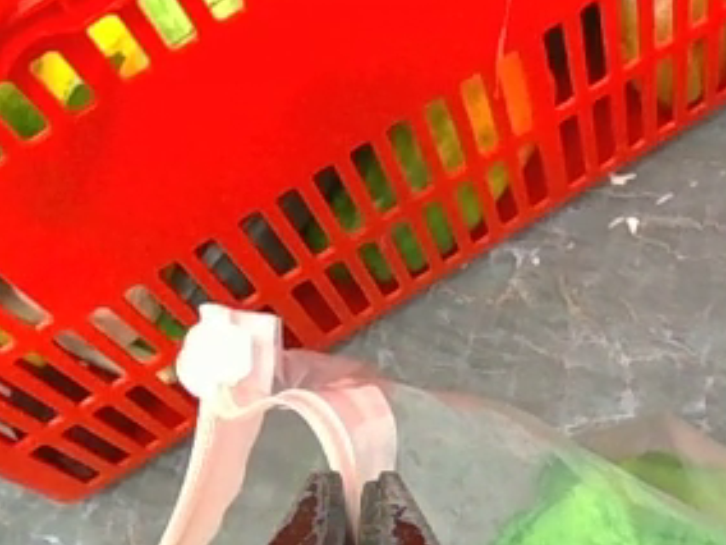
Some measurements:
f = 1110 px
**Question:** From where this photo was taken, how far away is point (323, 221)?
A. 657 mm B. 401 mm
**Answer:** B.

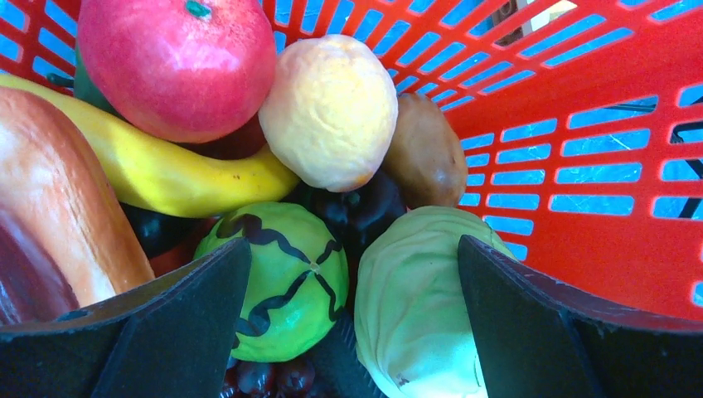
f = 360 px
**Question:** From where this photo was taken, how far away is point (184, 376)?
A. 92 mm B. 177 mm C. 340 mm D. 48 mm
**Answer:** A.

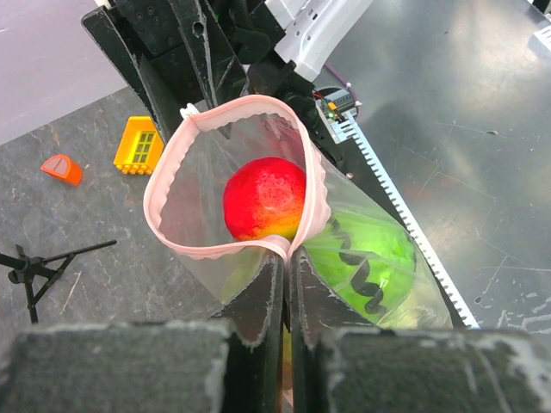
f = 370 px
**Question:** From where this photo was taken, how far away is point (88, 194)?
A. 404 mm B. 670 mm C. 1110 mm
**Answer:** B.

